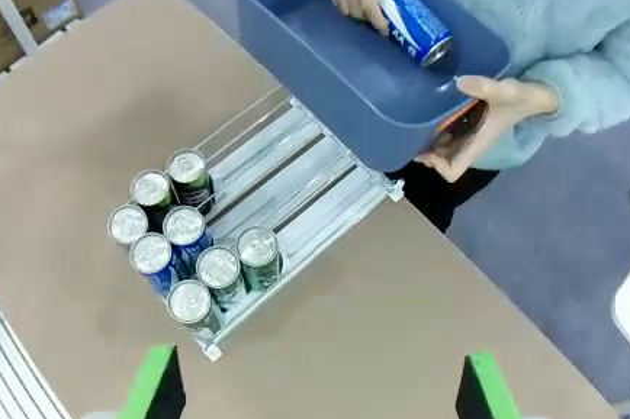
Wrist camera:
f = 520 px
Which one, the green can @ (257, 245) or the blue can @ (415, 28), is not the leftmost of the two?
the blue can
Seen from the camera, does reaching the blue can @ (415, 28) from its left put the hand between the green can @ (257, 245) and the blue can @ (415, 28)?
yes
